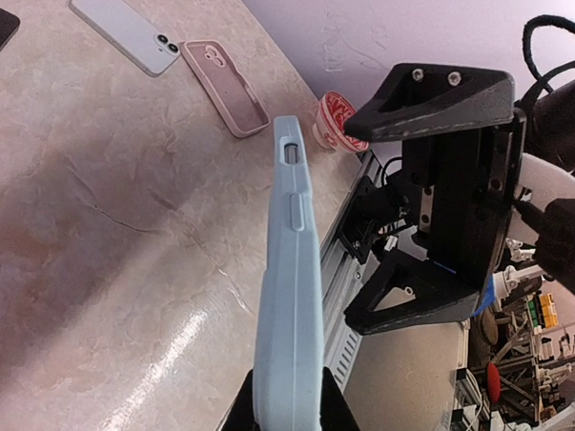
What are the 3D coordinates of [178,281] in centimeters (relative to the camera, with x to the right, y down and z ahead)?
(-9.2, 5.6, 27.2)

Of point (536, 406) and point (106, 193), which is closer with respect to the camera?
point (106, 193)

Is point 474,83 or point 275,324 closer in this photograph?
point 275,324

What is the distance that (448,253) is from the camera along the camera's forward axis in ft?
0.608

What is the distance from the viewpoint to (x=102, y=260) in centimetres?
22.8

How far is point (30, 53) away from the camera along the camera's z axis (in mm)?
222

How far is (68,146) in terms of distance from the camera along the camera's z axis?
23.5 cm

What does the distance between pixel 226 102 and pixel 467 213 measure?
0.324 m

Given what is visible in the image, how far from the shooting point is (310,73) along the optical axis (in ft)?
2.223

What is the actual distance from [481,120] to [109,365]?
26.5 centimetres

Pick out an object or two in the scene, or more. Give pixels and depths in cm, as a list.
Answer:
- pink case (226, 89): 41.3 cm
- pale blue case (291, 300): 6.7 cm

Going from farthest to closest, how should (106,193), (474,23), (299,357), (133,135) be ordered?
1. (474,23)
2. (133,135)
3. (106,193)
4. (299,357)

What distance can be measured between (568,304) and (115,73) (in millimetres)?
4338

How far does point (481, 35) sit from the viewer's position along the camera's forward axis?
50.1 centimetres

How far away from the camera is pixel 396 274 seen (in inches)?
7.55

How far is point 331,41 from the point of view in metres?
0.624

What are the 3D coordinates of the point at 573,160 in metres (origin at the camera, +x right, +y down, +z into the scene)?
(0.186, -0.035, 0.162)

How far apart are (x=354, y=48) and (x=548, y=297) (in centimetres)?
384.4
